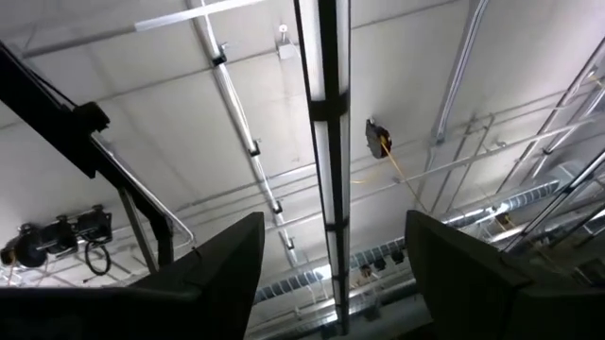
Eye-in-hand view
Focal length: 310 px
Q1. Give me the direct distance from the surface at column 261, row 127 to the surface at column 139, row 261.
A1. 193 centimeters

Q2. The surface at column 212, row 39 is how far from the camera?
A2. 165 centimeters

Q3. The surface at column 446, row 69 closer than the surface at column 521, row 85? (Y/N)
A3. Y

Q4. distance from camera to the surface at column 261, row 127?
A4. 227 centimeters

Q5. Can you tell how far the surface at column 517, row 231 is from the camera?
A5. 494 centimeters

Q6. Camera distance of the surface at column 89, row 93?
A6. 171 centimeters

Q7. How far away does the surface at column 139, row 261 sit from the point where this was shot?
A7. 300 centimeters

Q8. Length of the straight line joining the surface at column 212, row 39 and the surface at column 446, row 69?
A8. 185 centimeters

